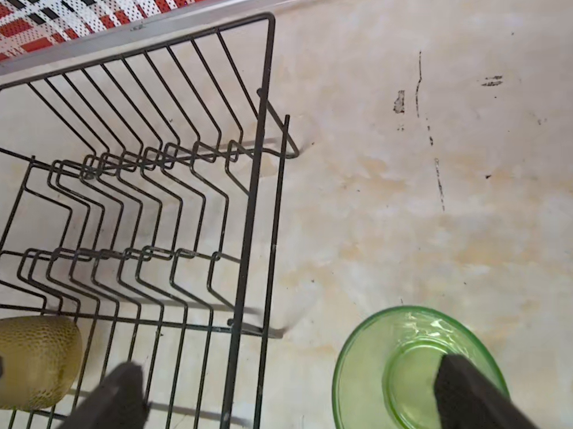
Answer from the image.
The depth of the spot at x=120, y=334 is 39cm.
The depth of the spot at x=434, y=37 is 34cm.
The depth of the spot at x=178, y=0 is 54cm.
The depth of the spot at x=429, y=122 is 33cm.
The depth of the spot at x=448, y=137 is 32cm.
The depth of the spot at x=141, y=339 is 38cm.
